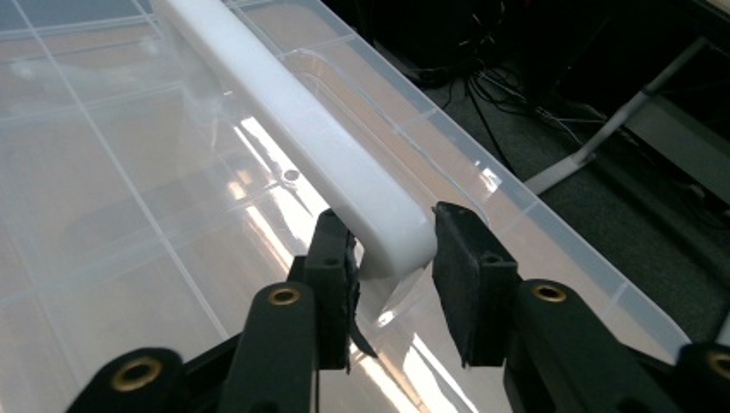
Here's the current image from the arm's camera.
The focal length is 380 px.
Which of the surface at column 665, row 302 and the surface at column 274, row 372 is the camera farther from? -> the surface at column 665, row 302
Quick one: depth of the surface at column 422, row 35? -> 1.54 m
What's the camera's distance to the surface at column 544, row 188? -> 1.39 m
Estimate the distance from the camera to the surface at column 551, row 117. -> 1.67 m
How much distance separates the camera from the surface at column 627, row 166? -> 1.62 m
